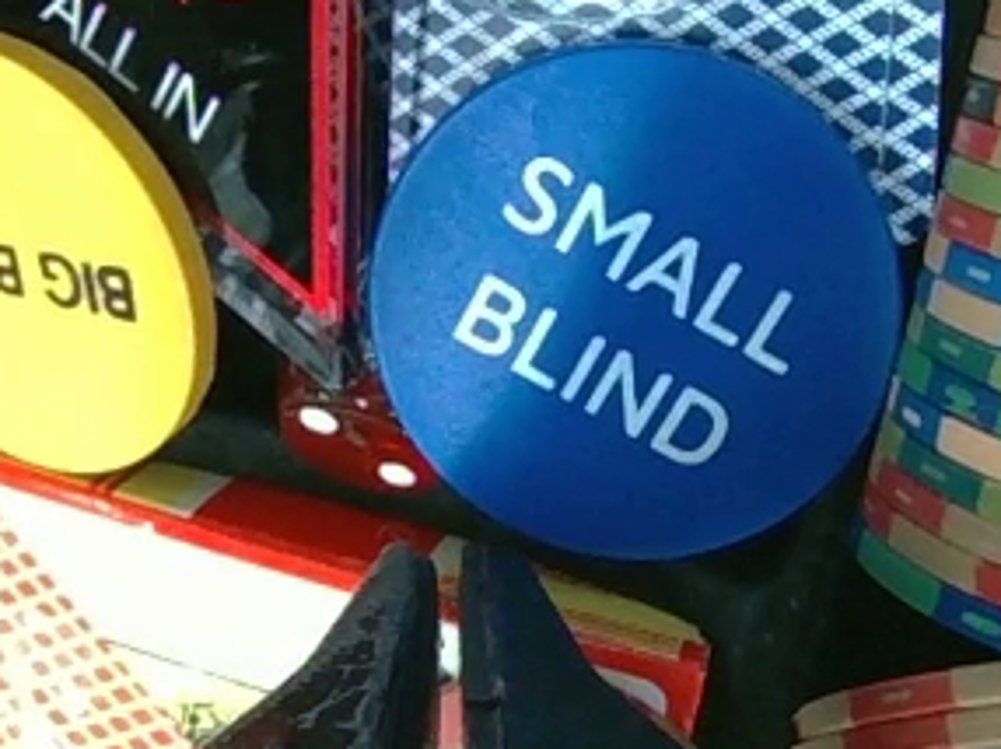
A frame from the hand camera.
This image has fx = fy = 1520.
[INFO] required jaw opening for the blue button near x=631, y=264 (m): 0.05
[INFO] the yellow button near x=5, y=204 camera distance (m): 0.15
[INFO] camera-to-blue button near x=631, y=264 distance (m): 0.14
